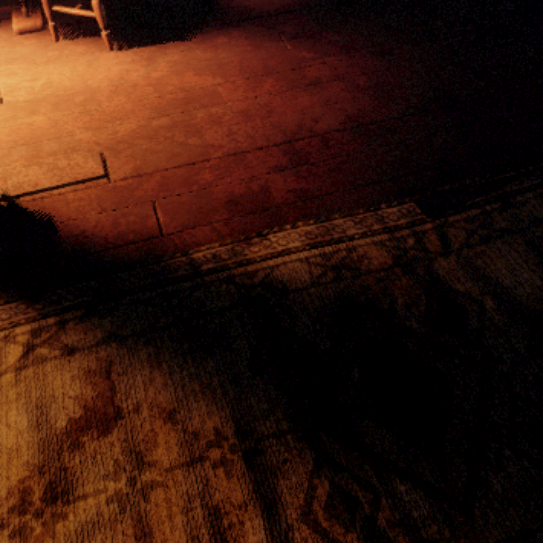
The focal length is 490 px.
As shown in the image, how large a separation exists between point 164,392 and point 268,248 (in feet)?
2.74

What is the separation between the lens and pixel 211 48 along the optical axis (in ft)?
11.7

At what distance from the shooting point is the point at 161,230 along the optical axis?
2.41 meters

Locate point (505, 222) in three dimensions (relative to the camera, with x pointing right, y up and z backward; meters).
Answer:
(1.11, 0.23, -2.38)

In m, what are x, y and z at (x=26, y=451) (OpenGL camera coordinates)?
(-0.86, -0.64, -1.66)

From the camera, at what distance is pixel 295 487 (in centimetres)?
158

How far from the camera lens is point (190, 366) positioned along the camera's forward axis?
187 centimetres

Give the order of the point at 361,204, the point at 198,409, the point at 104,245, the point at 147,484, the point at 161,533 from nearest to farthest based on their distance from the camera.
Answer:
1. the point at 161,533
2. the point at 147,484
3. the point at 198,409
4. the point at 104,245
5. the point at 361,204

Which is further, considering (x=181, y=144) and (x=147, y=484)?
(x=181, y=144)

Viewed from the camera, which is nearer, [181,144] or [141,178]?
[141,178]

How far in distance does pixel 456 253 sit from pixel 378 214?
1.35 feet

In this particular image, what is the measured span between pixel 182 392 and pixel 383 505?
797 millimetres

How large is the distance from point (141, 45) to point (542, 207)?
9.42 feet

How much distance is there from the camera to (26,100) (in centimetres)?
318

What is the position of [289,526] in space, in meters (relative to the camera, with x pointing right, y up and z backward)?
(0.06, -0.81, -1.50)

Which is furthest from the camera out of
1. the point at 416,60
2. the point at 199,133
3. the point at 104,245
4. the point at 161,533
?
the point at 416,60

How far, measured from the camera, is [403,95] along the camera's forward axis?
10.3ft

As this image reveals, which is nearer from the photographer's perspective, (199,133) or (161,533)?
(161,533)

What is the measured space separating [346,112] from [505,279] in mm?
1448

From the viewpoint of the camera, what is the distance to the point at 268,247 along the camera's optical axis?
229 centimetres

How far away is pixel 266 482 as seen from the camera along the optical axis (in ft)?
5.21

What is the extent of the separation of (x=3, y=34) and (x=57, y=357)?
121 inches

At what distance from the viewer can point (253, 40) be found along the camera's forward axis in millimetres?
3644
